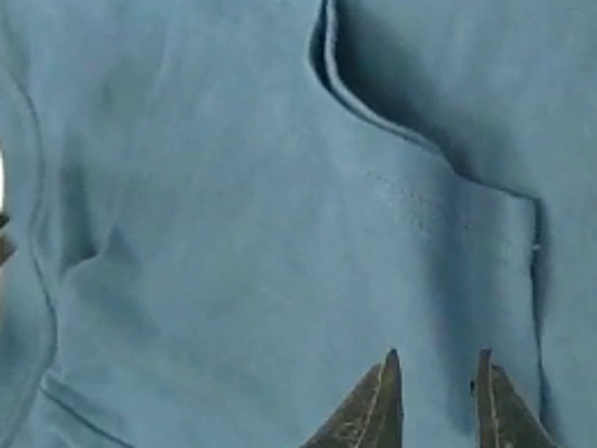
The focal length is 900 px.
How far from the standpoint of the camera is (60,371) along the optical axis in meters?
0.358

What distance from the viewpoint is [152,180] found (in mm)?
320

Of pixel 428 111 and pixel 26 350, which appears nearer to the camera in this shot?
pixel 428 111

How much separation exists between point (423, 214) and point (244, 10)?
0.303 ft

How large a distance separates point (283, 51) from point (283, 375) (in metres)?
0.100

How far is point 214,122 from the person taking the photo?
29.5 cm

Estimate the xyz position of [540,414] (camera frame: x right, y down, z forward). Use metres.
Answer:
(0.062, 0.049, 0.224)

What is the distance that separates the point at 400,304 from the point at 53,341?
175 millimetres

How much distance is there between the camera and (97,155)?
1.115 ft

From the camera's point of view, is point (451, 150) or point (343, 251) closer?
point (451, 150)

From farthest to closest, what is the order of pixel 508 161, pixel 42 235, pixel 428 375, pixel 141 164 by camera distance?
1. pixel 42 235
2. pixel 141 164
3. pixel 428 375
4. pixel 508 161

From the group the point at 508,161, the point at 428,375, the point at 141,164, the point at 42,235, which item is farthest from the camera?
the point at 42,235

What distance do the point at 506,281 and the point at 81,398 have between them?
7.58 inches

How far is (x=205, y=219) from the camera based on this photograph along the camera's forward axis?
0.305 metres

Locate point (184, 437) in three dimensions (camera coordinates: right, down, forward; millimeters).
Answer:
(-39, 76, 329)

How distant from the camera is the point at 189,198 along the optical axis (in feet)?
1.013

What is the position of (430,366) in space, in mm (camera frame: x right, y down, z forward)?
(36, 39, 243)

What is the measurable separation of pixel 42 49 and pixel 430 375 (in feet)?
0.648

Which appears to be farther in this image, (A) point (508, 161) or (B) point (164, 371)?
(B) point (164, 371)

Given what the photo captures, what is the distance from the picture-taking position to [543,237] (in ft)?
0.713

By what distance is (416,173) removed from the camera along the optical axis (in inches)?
8.57

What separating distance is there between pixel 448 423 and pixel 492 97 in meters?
0.088

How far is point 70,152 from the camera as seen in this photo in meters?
0.351
